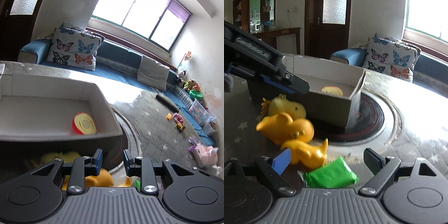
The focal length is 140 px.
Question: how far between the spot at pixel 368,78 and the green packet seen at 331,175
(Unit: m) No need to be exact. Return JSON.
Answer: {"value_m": 0.43}

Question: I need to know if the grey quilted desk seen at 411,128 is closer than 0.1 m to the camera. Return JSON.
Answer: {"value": false}

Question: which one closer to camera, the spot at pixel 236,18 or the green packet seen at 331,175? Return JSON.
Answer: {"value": "green packet seen at 331,175"}

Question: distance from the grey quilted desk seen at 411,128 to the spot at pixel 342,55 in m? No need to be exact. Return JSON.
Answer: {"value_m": 1.18}

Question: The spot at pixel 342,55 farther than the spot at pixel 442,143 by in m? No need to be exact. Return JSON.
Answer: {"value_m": 1.04}

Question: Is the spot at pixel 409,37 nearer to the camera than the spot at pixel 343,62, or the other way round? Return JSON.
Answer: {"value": "spot at pixel 343,62"}

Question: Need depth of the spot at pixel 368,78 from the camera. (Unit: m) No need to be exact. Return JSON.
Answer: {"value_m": 0.52}

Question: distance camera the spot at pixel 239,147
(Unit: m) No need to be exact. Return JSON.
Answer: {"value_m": 0.21}

